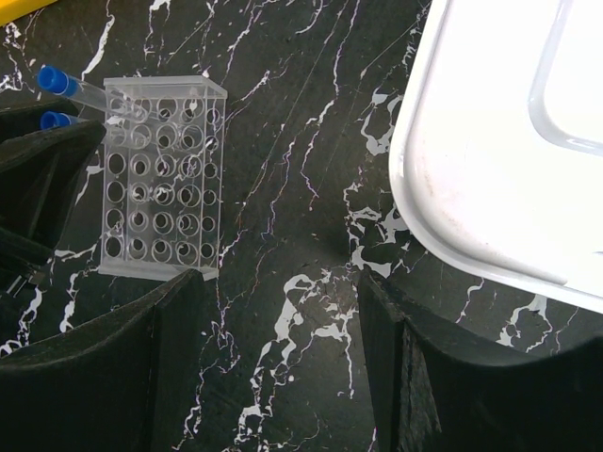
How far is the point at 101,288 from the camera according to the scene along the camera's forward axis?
32.1 centimetres

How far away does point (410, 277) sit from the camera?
0.865ft

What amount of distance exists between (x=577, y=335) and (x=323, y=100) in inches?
8.41

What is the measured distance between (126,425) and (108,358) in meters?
0.02

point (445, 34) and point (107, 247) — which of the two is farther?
point (107, 247)

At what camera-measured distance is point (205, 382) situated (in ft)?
0.99

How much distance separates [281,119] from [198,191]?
0.261 ft

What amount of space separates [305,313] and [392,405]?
187 millimetres

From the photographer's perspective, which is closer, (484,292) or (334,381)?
(484,292)

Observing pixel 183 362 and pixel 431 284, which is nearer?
pixel 183 362

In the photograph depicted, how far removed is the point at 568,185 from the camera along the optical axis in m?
0.10

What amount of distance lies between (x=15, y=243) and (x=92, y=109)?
0.539ft

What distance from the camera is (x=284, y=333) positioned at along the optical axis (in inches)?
11.25

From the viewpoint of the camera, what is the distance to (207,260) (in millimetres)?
298

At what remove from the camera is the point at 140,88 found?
29.8cm

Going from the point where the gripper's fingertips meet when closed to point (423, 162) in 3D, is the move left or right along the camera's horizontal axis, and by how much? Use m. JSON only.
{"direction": "right", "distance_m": 0.042}

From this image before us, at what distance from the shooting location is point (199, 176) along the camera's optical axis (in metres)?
0.30

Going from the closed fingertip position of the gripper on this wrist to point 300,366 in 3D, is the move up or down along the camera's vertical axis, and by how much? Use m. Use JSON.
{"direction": "down", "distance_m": 0.079}

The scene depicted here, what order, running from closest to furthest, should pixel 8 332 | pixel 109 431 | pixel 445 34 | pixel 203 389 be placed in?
pixel 109 431
pixel 445 34
pixel 203 389
pixel 8 332

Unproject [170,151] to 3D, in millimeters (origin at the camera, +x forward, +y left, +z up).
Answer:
(300, 97, 55)

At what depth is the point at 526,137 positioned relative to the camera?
0.345 ft

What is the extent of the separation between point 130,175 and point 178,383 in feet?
0.76

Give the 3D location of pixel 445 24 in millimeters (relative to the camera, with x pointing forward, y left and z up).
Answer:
(111, -39, 55)

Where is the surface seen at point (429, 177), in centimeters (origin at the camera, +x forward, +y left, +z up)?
(11.2, -3.5, 1.3)

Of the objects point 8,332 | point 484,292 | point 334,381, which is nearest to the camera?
point 484,292

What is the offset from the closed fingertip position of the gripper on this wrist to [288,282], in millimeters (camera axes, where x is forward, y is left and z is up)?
(134, 0, -20)

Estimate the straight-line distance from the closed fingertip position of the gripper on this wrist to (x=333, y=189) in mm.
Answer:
135
